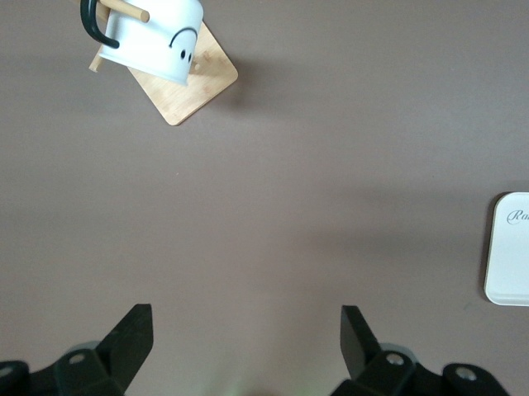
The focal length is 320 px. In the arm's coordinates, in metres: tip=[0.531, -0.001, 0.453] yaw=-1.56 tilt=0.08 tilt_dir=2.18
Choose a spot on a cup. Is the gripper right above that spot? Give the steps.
Cup: at (157, 47)
Going straight down, the gripper lands at: (278, 201)
Gap right in the picture: about -0.100 m
Gap up in the picture: about 0.189 m
Picture right, in the arm's axes = (cos(yaw), sin(yaw)) = (cos(-1.56), sin(-1.56)) = (0.011, -1.000)
Picture up, in the arm's axes = (-sin(yaw), cos(yaw)) = (1.000, 0.011)
Move = gap right * picture right + gap up * picture up = -0.100 * (0.011, -1.000) + 0.189 * (1.000, 0.011) = (0.188, 0.102) m
Goal = tip + move = (0.531, -0.001) + (0.188, 0.102) = (0.719, 0.101) m
Length of the move = sqrt(0.188^2 + 0.102^2) = 0.214 m
Lined up (within 0.02 m)? 0.214 >= 0.02, so no
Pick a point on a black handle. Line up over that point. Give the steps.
Black handle: at (88, 20)
Going straight down, the gripper lands at: (278, 201)
Gap right in the picture: about -0.151 m
Gap up in the picture: about 0.208 m
Picture right, in the arm's axes = (cos(yaw), sin(yaw)) = (cos(-1.56), sin(-1.56)) = (0.011, -1.000)
Picture up, in the arm's axes = (-sin(yaw), cos(yaw)) = (1.000, 0.011)
Move = gap right * picture right + gap up * picture up = -0.151 * (0.011, -1.000) + 0.208 * (1.000, 0.011) = (0.206, 0.153) m
Goal = tip + move = (0.531, -0.001) + (0.206, 0.153) = (0.737, 0.152) m
Length of the move = sqrt(0.206^2 + 0.153^2) = 0.257 m
Already lined up (within 0.02 m)? 0.257 >= 0.02, so no
